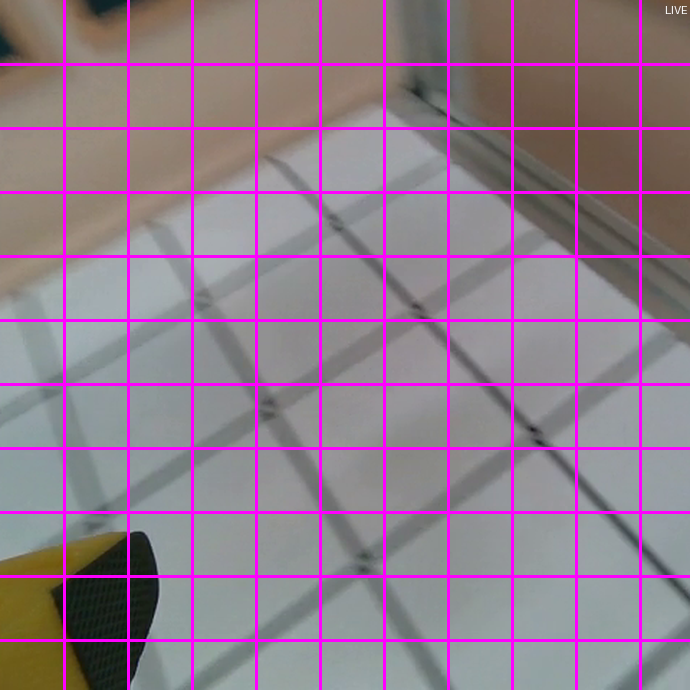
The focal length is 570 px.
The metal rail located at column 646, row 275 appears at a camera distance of thirty-two centimetres.
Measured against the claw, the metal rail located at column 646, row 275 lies right.
